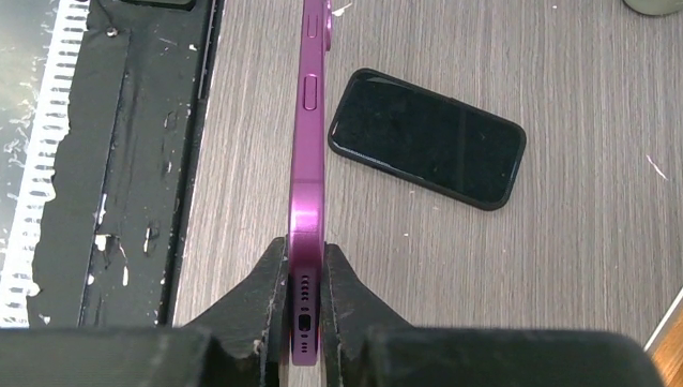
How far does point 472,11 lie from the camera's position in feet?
1.340

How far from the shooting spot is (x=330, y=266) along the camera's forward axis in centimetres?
11.9

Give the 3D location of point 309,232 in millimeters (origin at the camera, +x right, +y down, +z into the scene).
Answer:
(-7, 8, 100)

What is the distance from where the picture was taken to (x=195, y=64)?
384mm

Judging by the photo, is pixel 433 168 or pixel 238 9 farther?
pixel 238 9

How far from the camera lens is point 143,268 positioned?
0.353 meters

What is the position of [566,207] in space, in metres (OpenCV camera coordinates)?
(0.181, 0.011, 0.382)

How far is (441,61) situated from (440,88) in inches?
0.95

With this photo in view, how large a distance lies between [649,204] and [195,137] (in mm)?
375

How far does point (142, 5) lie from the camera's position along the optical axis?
390 millimetres

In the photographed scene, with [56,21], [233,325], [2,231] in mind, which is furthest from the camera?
[56,21]

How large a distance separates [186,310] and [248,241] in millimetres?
71

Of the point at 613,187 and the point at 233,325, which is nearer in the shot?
the point at 233,325

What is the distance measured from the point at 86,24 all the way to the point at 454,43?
1.034 feet

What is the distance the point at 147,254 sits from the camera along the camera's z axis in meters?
0.355

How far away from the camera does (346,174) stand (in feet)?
1.234

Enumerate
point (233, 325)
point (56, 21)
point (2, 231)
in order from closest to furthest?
1. point (233, 325)
2. point (2, 231)
3. point (56, 21)

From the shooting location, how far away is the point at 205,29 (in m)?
0.391

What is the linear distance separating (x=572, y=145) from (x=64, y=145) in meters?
0.416

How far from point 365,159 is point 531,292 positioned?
0.166 meters

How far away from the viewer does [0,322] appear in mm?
336

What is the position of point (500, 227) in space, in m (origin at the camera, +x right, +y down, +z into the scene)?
(0.126, 0.027, 0.376)
